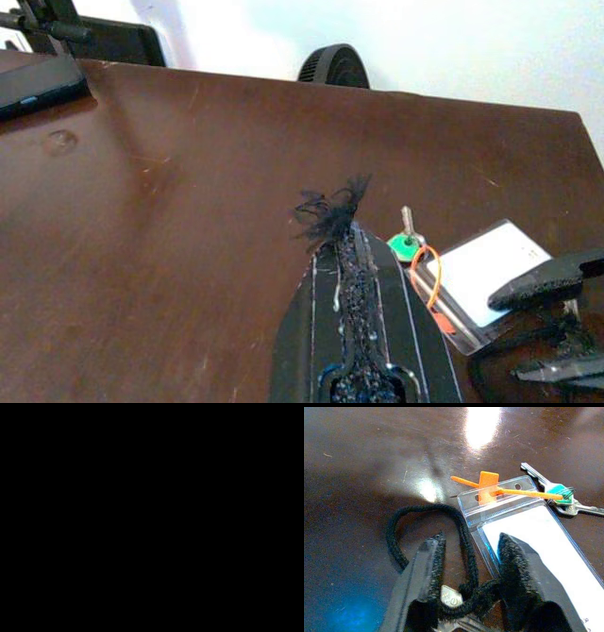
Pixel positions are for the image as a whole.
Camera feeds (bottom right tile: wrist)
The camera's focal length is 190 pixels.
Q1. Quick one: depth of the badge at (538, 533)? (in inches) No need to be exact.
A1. 5 inches

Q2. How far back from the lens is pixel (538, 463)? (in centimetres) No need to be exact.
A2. 15 centimetres

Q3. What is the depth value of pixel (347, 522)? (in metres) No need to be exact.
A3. 0.11 metres

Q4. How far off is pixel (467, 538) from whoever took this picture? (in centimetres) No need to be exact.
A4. 11 centimetres

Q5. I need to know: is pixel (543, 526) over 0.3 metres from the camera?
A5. nope

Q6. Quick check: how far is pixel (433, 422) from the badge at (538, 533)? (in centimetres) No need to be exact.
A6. 13 centimetres

